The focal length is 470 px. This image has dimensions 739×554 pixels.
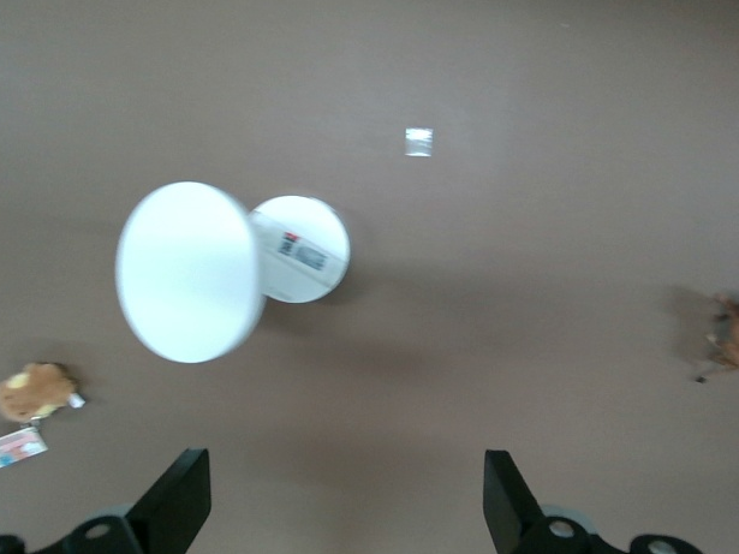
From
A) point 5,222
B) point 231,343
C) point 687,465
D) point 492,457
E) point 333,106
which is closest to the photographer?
point 492,457

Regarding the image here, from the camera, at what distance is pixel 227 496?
604 millimetres

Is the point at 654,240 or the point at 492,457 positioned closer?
the point at 492,457

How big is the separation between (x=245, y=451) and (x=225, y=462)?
32 millimetres

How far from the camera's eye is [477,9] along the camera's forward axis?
486mm

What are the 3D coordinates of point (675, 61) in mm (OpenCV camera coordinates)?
(327, -230, 491)

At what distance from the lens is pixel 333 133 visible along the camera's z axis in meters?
0.514

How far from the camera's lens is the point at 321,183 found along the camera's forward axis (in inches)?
20.65

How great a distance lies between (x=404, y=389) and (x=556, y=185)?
298 mm

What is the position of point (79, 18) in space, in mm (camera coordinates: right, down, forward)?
(-307, -274, 499)

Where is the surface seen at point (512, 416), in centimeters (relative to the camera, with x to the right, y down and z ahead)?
(17.8, 17.4, 57.2)

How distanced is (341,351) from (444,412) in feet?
0.488

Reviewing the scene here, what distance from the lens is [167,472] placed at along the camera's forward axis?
0.436ft

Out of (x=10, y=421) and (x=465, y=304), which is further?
(x=10, y=421)

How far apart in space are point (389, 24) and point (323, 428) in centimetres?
47.1

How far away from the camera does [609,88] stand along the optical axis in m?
0.498

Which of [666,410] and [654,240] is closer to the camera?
[654,240]

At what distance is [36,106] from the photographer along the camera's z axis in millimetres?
517

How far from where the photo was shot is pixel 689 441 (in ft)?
1.879

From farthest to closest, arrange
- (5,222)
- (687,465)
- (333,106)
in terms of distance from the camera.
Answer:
1. (687,465)
2. (5,222)
3. (333,106)

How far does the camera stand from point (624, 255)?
0.531 m

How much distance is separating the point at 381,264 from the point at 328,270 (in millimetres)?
64

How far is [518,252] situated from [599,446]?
0.273 m
